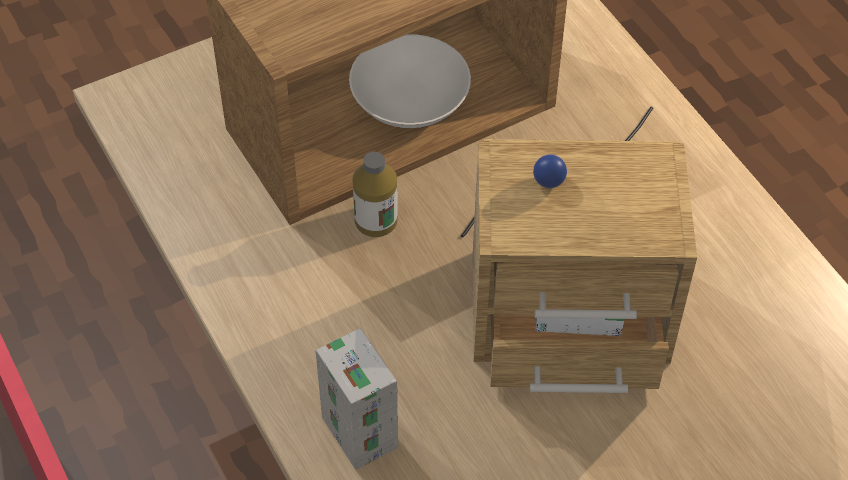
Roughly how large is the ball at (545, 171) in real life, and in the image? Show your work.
Physical size ≈ 4.1 cm
Edge pixels: (533, 171), (566, 171)
Apparent size = 566 − 533 = 33 px
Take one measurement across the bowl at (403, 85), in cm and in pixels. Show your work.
Physical size ≈ 17.5 cm
Edge pixels: (359, 104), (464, 60)
Apparent size = √((464 − 359)² + (104 − 60)²) = 114 px
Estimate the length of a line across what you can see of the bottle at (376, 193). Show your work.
Physical size ≈ 6.0 cm
Edge pixels: (353, 195), (396, 193)
Apparent size = √((396 − 353)² + (195 − 193)²) = 43 px
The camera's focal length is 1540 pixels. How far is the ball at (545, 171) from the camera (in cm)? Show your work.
Distance from the camera = focal length × physical size ÷ apparent size = 1540 × 4.1 ÷ 33 = 191.3 cm
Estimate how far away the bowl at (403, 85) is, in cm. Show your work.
Distance from the camera = focal length × physical size ÷ apparent size = 1540 × 17.5 ÷ 114 = 236.4 cm
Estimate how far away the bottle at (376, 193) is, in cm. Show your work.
Distance from the camera = focal length × physical size ÷ apparent size = 1540 × 6.0 ÷ 43 = 214.9 cm
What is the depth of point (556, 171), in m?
1.925
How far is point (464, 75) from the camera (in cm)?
232.5
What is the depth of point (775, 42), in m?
3.375
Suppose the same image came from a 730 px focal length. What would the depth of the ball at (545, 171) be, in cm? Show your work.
Distance from the camera = focal length × physical size ÷ apparent size = 730 × 4.1 ÷ 33 = 90.7 cm
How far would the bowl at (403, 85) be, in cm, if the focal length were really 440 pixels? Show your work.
Distance from the camera = focal length × physical size ÷ apparent size = 440 × 17.5 ÷ 114 = 67.5 cm
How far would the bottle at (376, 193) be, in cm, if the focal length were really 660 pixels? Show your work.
Distance from the camera = focal length × physical size ÷ apparent size = 660 × 6.0 ÷ 43 = 92.1 cm
